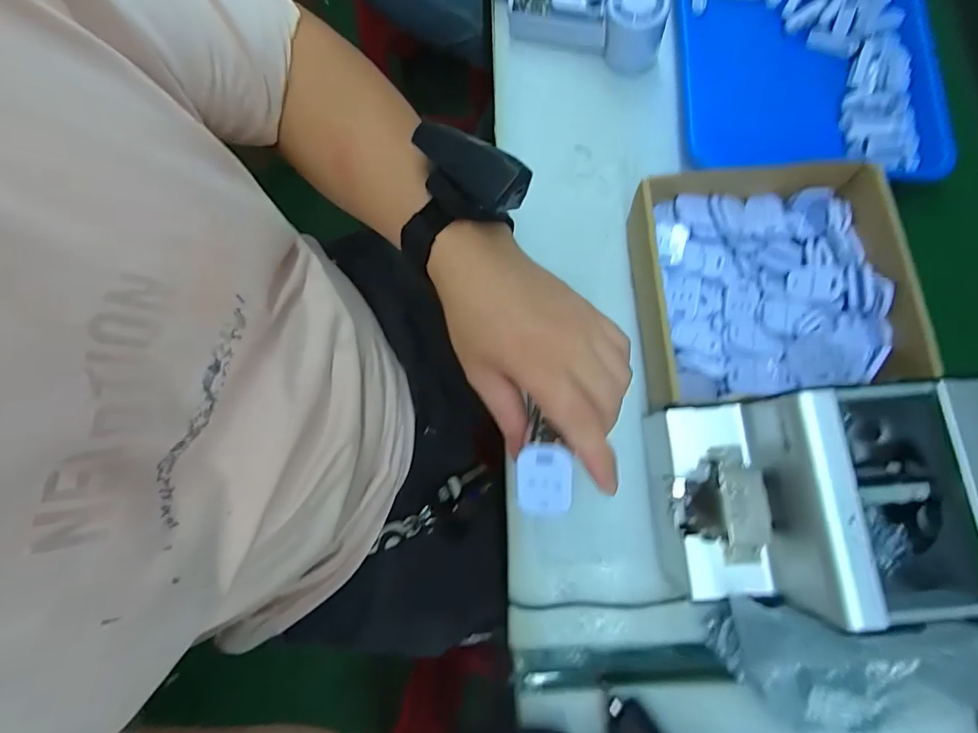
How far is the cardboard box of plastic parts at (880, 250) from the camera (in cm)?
38.6
